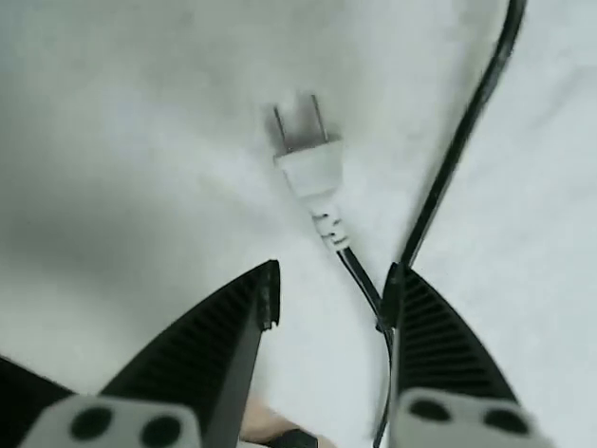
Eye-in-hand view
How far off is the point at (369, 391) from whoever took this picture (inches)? 8.0
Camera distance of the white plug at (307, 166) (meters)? 0.153
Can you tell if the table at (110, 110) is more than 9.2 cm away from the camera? Yes
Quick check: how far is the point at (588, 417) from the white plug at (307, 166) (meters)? 0.186
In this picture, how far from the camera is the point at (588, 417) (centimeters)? 20.9
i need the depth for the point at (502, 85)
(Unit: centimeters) 14.0
